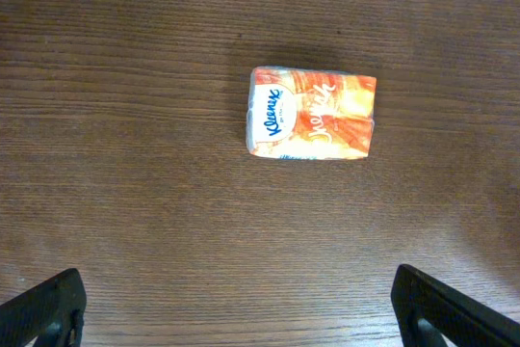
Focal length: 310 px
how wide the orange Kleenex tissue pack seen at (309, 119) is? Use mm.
The orange Kleenex tissue pack seen at (309, 119): about 52 millimeters.
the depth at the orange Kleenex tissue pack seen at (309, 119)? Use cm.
18.8 centimeters, roughly.
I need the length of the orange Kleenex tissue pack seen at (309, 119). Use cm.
Roughly 7.7 centimeters.
